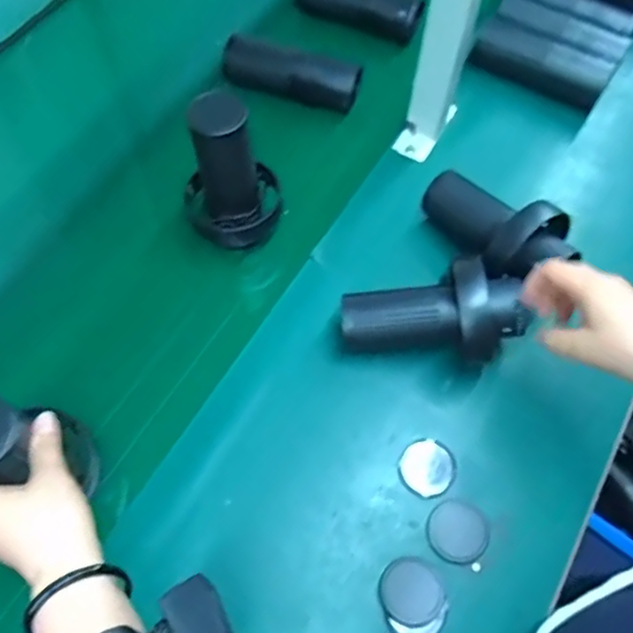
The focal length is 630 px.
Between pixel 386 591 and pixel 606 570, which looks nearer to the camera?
pixel 386 591

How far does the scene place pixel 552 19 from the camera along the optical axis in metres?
0.778

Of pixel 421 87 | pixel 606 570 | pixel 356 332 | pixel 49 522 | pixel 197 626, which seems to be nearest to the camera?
pixel 197 626

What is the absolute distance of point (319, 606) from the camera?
1.674 feet

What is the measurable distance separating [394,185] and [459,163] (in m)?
0.080

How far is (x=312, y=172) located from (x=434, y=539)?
589 millimetres

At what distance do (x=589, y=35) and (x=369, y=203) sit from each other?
0.344m

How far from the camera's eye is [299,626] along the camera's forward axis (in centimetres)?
50.1

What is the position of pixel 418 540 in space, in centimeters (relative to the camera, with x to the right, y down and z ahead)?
(8.7, 19.1, 53.3)

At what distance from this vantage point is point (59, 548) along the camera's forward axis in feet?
1.260

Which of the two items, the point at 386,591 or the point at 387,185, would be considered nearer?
the point at 386,591

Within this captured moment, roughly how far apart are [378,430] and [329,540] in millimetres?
107

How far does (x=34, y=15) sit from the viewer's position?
2.905ft

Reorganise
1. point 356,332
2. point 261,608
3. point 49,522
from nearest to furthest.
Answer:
point 49,522
point 261,608
point 356,332

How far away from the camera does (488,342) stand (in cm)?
55.1

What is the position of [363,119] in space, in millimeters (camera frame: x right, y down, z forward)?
(68, -281, 896)

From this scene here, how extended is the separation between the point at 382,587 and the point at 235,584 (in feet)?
0.397

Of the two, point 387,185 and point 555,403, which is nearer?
point 555,403

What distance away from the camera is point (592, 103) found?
29.50 inches

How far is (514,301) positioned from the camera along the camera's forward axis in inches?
21.46

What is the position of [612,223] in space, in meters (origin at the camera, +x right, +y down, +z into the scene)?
(0.336, -0.106, 0.712)

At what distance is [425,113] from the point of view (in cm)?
69.7

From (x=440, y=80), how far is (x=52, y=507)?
1.767ft
